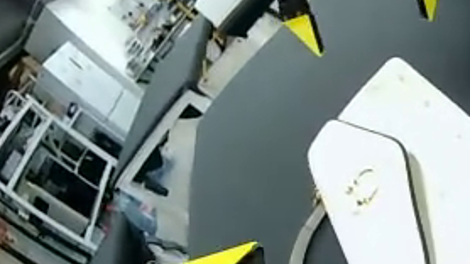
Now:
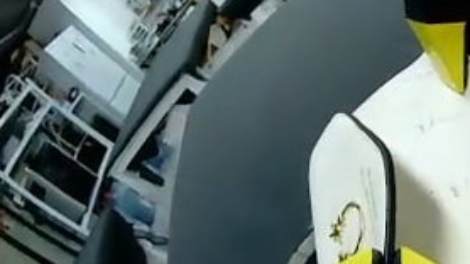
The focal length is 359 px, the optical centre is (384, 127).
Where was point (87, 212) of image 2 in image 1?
[90, 225]
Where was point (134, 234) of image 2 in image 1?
[145, 240]
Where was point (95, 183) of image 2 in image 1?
[96, 197]
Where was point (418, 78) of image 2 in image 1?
[380, 97]
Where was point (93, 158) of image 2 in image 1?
[94, 172]
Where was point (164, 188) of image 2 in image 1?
[170, 197]
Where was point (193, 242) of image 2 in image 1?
[212, 232]
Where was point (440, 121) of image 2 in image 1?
[391, 125]
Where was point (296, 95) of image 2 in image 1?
[295, 109]
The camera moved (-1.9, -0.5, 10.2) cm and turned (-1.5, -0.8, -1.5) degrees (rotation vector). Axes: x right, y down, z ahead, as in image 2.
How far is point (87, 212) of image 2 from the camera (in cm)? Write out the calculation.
Same point in image 1: (90, 225)
Lens distortion: too large to triangulate
Depth by eye ≈ 225.5 cm
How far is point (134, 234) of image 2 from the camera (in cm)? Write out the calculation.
Same point in image 1: (145, 240)
Lens distortion: too large to triangulate
Depth by eye ≈ 86.0 cm
